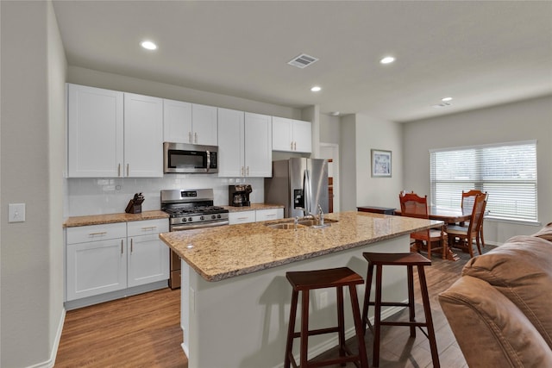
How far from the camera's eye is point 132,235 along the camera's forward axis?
3045 mm

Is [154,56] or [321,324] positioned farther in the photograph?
[154,56]

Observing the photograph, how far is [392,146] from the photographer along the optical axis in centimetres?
635

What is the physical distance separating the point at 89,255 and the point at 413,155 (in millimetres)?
6367

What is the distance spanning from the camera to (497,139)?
16.5ft

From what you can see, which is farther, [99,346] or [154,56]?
[154,56]

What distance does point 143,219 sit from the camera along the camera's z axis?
3.10m

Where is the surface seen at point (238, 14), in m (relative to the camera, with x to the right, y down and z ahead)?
(-0.30, -1.36, 2.22)

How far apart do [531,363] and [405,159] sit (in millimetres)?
6313

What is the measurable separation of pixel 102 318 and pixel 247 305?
1832mm

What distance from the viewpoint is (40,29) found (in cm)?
186

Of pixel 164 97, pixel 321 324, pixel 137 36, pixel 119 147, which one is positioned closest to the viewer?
pixel 321 324

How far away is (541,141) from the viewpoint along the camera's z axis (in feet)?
14.9

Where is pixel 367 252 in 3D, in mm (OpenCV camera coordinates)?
(772, 572, 2330)

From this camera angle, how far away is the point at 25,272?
70.7 inches

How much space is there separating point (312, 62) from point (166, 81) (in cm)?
194

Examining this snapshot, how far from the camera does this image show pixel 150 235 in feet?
10.4

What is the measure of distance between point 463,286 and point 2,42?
2.77 metres

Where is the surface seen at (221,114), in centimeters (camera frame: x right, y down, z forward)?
(-78, -99, 395)

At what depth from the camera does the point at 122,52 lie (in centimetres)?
283

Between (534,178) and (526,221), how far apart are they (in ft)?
2.39

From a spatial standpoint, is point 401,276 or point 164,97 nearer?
point 401,276

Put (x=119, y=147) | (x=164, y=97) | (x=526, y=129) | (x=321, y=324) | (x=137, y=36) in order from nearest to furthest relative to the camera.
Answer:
(x=321, y=324) → (x=137, y=36) → (x=119, y=147) → (x=164, y=97) → (x=526, y=129)
